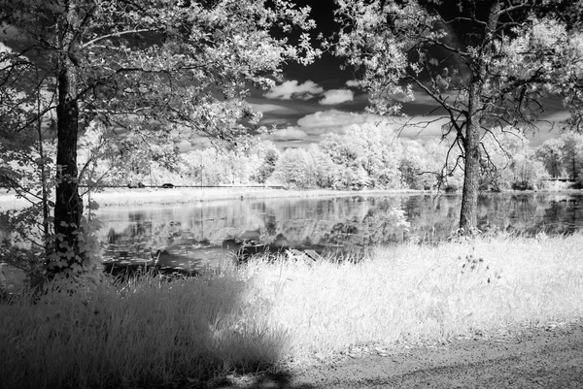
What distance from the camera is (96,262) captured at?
22.7ft

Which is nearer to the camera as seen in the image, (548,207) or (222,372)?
(222,372)

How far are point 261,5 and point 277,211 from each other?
32.3 metres

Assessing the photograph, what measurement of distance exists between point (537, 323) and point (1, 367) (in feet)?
21.9

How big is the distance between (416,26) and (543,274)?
826 centimetres

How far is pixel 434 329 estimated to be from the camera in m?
5.09

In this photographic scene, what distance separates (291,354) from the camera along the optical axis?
4.39 metres

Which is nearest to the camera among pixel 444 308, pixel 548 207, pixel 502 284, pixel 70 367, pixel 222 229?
pixel 70 367

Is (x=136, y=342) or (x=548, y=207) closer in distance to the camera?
(x=136, y=342)

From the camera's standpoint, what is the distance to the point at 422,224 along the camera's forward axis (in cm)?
2706

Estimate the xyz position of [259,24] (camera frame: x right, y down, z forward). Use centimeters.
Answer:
(-60, -323, 711)

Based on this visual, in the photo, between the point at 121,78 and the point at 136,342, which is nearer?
the point at 136,342

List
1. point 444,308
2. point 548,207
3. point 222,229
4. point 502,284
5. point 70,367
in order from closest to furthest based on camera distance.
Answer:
point 70,367
point 444,308
point 502,284
point 222,229
point 548,207

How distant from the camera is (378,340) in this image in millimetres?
4840

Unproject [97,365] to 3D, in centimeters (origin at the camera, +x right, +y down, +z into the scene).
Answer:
(-194, 171, 376)

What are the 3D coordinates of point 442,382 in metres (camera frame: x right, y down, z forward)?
(1.51, 1.88, 3.75)

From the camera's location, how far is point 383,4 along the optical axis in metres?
12.2

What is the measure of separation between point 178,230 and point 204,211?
13.3 m

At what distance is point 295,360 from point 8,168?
5964 millimetres

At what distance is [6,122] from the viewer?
682 centimetres

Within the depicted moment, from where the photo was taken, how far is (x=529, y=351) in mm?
4508

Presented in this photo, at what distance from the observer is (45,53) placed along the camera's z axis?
20.2 ft

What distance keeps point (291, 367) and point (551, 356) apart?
3.01 metres
